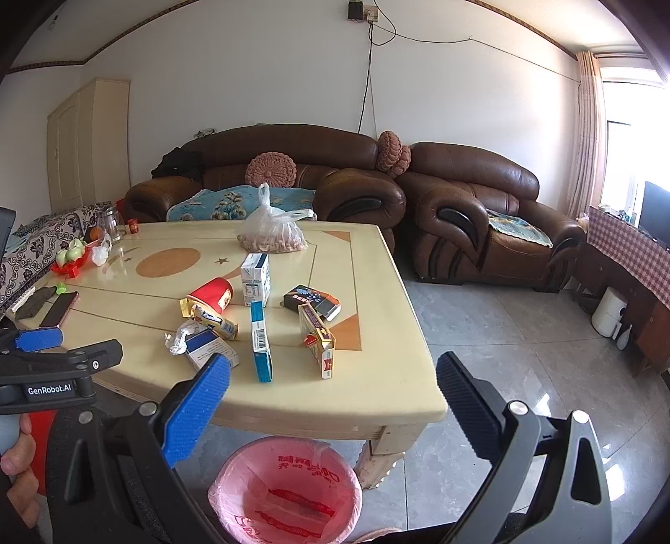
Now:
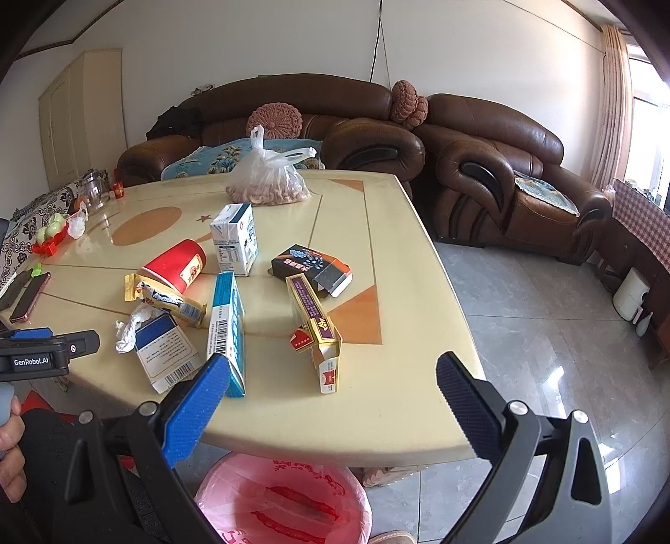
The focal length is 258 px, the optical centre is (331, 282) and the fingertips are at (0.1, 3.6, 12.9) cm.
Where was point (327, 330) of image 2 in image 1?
[326, 335]
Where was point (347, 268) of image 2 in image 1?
[337, 301]
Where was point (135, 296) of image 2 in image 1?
[190, 314]
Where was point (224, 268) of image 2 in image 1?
[248, 300]
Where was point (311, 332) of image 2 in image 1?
[317, 335]
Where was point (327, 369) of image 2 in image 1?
[326, 357]
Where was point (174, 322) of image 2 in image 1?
[216, 334]
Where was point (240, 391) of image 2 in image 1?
[269, 377]
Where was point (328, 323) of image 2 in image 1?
[327, 332]
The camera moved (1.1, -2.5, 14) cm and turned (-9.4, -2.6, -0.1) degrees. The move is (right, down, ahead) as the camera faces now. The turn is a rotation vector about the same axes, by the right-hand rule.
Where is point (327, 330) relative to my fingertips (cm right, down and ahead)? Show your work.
In image 1: (326, 335)
Lens distortion: small
Corrected for the turn = (326, 335) rotated by (9.4, 2.6, 0.1) degrees = (338, 292)
Parallax in y = 292 - 330 = -38 px
Pixels from centre = 292 - 282 = 10 px
Depth = (focal length × move down - pixels from centre × move ahead) / parallax = (258 × (-2.5) - 10 × 14) / (-38) = (-645 - 140) / (-38) = -785 / (-38) = 20.7 cm
Right of the camera = (x - centre x) × depth / focal length = (327 - 331) × 20.7 / 258 = -0.3 cm
Down from the camera = (y - centre y) × depth / focal length = (330 - 282) × 20.7 / 258 = 3.9 cm
From the fingertips = (right, down, depth) - fingertips = (-0.3, 3.9, 20.7) - (0.1, 3.6, 12.9) = (-0.4, 0.3, 7.8) cm
If I closed now, would that point be between the fingertips? no
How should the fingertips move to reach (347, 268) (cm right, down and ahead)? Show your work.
In image 1: (337, 301)
Lens distortion: small
Corrected for the turn = (337, 301) rotated by (9.4, 2.6, 0.1) degrees = (349, 259)
Parallax in y = 259 - 268 = -9 px, too small to triangulate
Depth ≈ 33.1 cm
Right of the camera = (x - centre x) × depth / focal length = (347 - 331) × 33.1 / 258 = 2.1 cm
Down from the camera = (y - centre y) × depth / focal length = (268 - 282) × 33.1 / 258 = -1.8 cm
From the fingertips = (right, down, depth) - fingertips = (2.1, -1.8, 33.1) - (0.1, 3.6, 12.9) = (2.0, -5.4, 20.2) cm
If I closed now, would that point be between the fingertips? no
